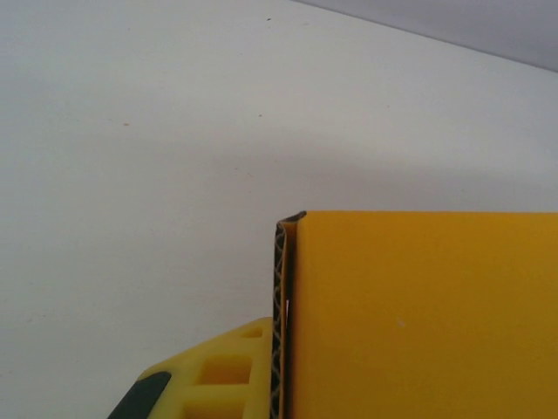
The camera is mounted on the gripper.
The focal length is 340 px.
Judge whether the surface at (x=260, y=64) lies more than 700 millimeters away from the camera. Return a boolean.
false
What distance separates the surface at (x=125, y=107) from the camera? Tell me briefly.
265 millimeters from the camera.
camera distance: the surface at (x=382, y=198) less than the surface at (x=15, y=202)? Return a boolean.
false
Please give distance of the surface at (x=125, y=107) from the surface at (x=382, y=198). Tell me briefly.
They're about 218 millimeters apart.
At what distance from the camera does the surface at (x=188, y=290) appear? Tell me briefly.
Maybe 208 millimeters.
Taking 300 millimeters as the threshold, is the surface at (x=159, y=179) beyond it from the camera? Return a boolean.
false
